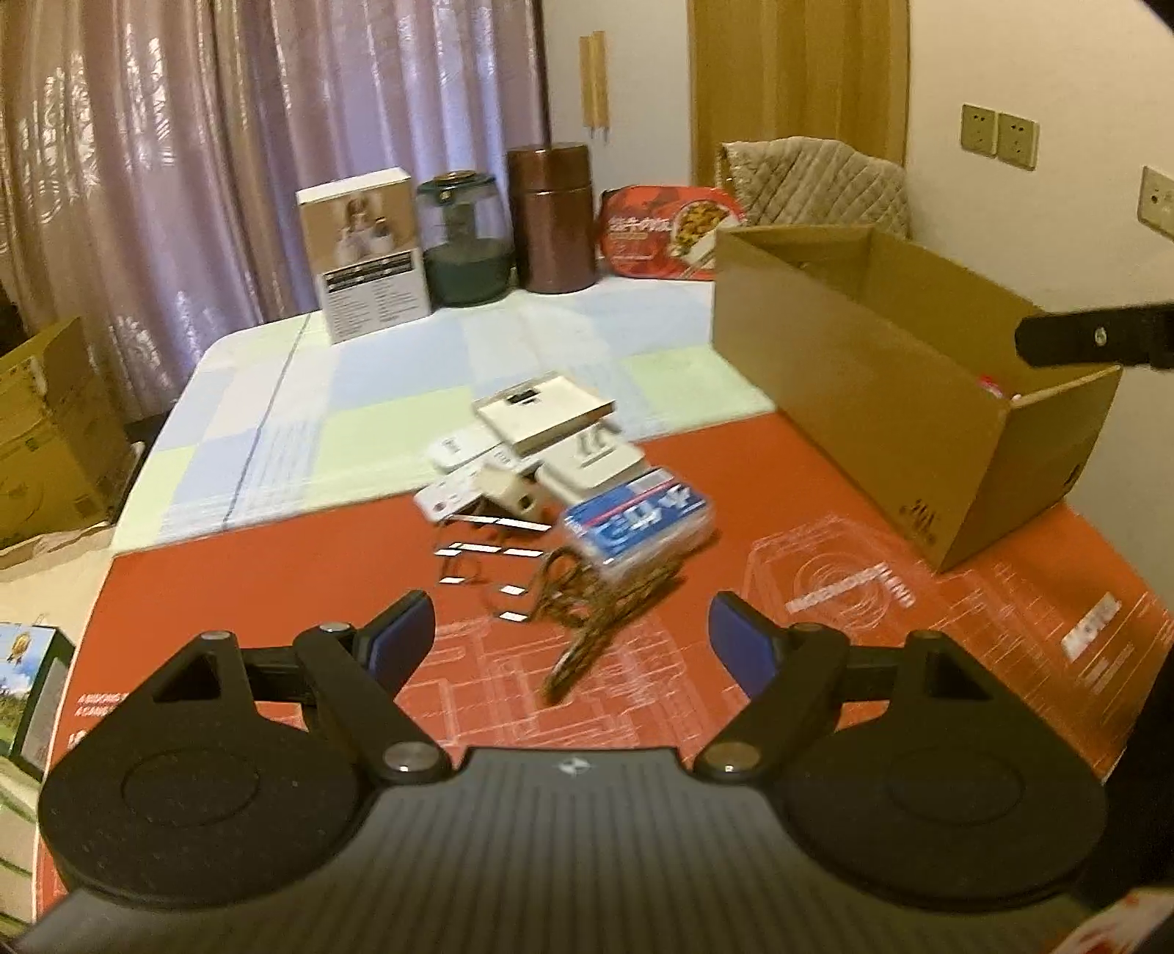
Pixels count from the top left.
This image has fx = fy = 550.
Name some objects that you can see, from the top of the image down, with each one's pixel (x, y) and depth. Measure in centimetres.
1. beige quilted chair: [797, 180]; 73.9 cm
2. brown cylindrical canister: [551, 191]; 61.1 cm
3. red food package: [660, 232]; 68.1 cm
4. glass jar: [464, 232]; 61.7 cm
5. open cardboard box: [899, 360]; 29.0 cm
6. white remote control: [450, 495]; 37.8 cm
7. blue and clear plastic box: [628, 529]; 31.3 cm

